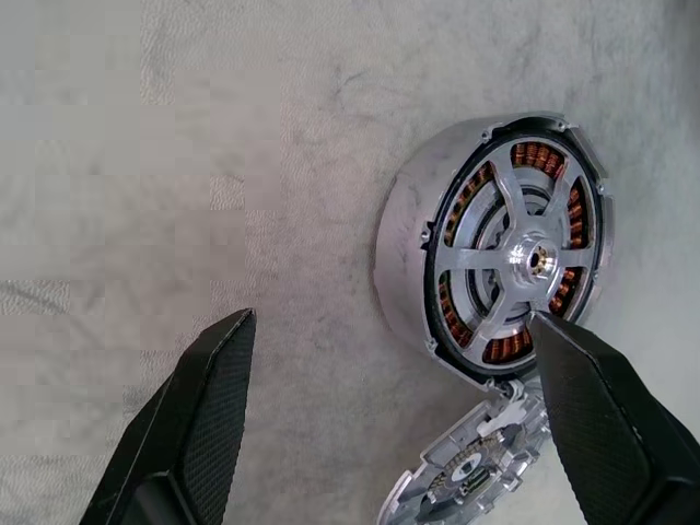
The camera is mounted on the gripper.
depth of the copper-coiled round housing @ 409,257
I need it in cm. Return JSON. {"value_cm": 13}
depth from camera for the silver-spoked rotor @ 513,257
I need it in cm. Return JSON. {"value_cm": 14}
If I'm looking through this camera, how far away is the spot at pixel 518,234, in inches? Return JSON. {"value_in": 6}
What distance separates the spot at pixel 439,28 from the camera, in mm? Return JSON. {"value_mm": 143}
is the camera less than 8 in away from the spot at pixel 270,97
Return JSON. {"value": true}
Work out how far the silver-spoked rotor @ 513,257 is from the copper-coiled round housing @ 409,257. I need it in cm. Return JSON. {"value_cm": 4}
